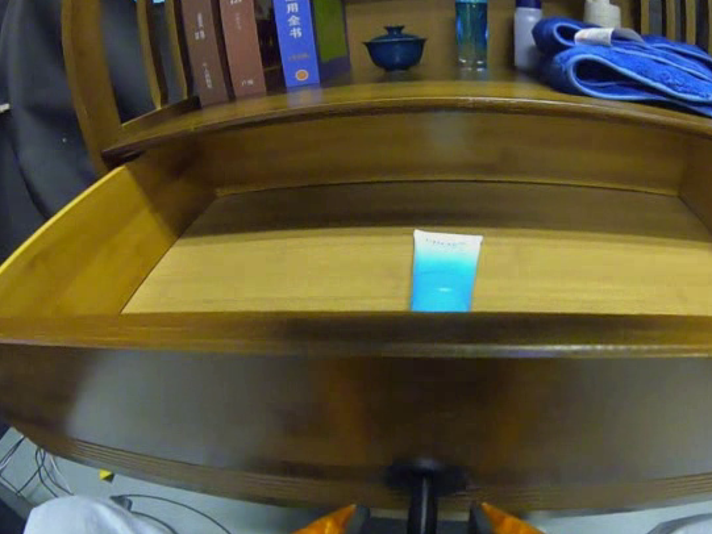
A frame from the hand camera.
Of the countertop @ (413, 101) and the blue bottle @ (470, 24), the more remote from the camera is the blue bottle.
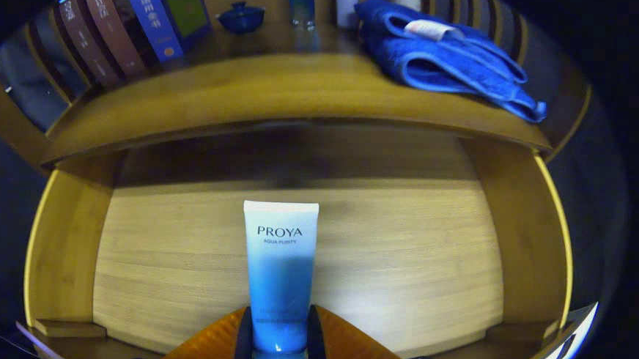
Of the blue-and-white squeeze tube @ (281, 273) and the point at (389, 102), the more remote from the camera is the point at (389, 102).
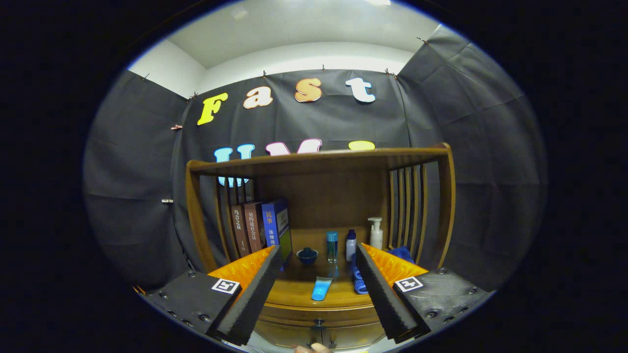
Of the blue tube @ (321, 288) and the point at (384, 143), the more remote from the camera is the point at (384, 143).
